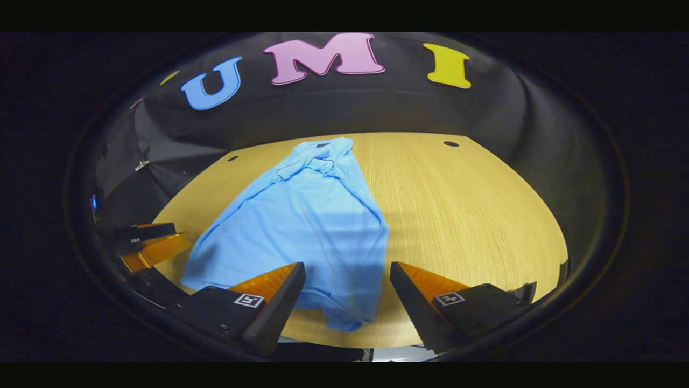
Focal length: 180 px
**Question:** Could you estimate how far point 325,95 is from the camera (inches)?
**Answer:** 24.1

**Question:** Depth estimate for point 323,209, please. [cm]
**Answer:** 31.6

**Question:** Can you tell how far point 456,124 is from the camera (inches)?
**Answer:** 25.4

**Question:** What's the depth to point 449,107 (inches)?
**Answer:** 23.0

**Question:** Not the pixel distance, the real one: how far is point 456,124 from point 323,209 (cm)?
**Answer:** 81.0

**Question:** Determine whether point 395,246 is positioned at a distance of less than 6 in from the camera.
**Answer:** no

